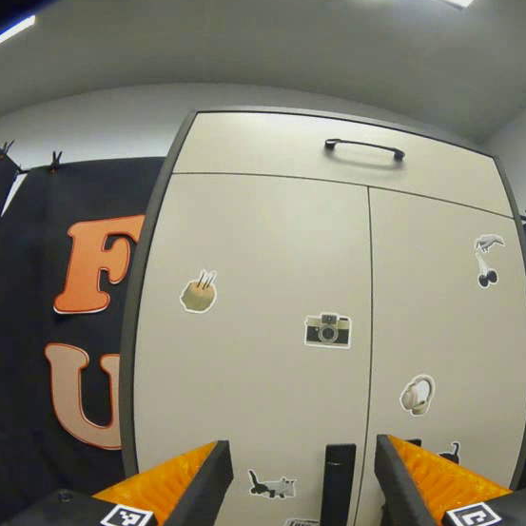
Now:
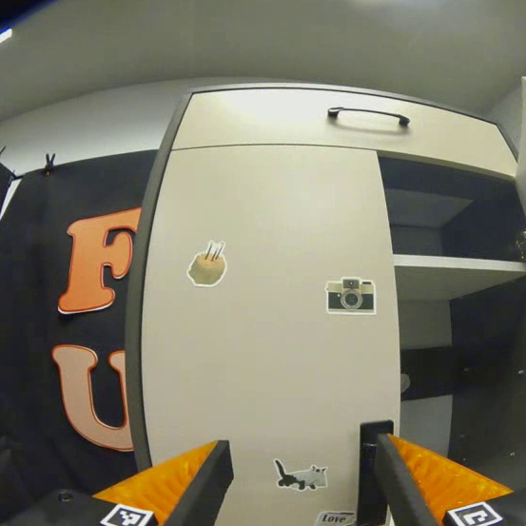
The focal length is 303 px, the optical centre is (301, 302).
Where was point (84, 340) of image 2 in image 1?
[76, 340]
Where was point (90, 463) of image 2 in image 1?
[75, 459]
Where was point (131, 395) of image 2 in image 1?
[124, 405]
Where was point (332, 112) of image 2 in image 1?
[329, 144]
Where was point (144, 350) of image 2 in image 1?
[136, 367]
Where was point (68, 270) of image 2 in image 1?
[65, 271]
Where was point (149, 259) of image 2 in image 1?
[146, 280]
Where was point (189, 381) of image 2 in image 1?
[177, 397]
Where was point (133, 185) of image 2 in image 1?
[136, 192]
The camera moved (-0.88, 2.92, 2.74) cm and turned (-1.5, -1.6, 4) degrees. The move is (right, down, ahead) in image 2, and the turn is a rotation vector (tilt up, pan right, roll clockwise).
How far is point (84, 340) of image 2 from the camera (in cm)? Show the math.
In image 1: (76, 340)
Lens distortion: too large to triangulate
Depth by eye ≈ 61.4 cm
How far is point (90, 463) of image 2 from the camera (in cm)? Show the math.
In image 1: (75, 459)
Lens distortion: too large to triangulate
Depth by eye ≈ 57.1 cm
